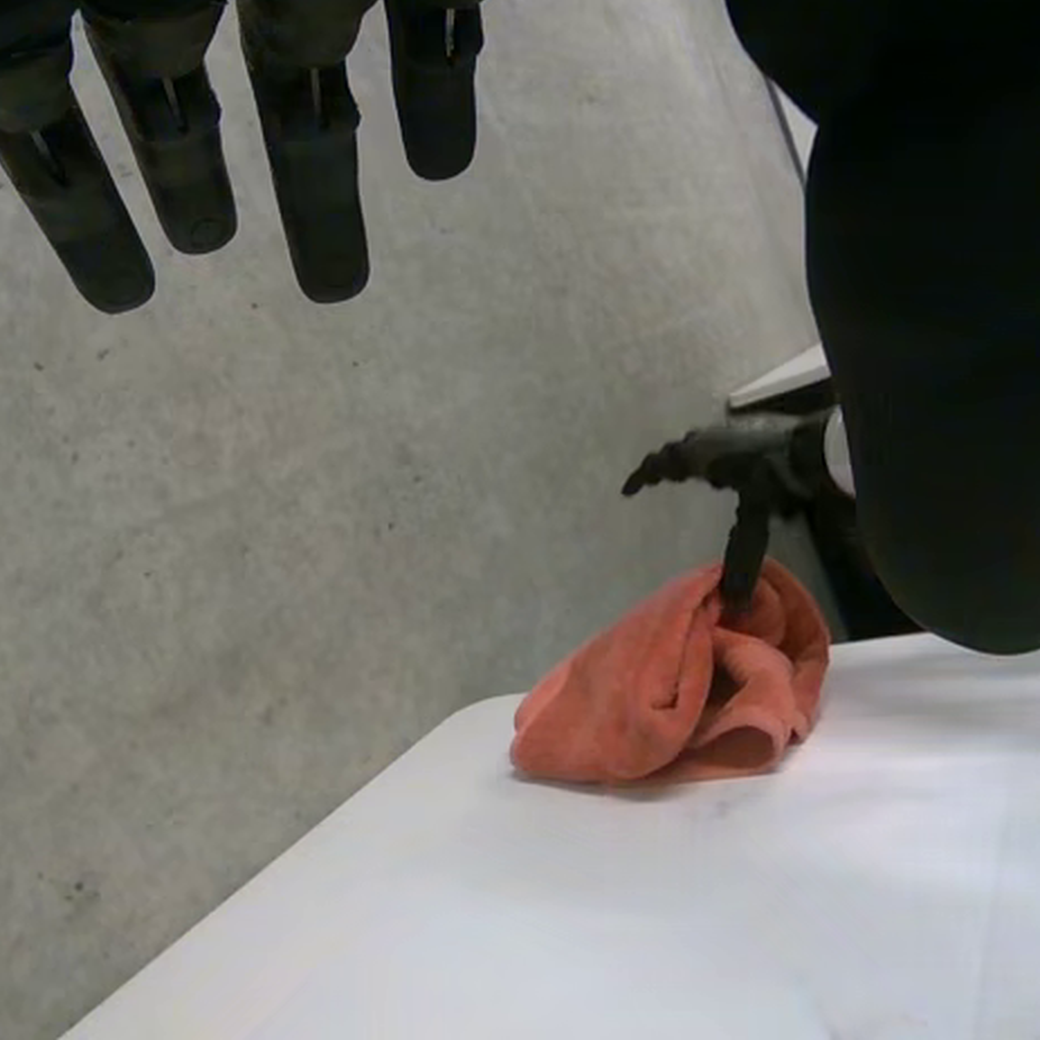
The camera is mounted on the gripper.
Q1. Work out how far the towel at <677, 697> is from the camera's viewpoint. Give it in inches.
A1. 22.5 inches

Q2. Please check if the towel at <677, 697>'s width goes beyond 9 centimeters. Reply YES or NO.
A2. YES

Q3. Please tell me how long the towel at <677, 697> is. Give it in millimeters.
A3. 235 millimeters

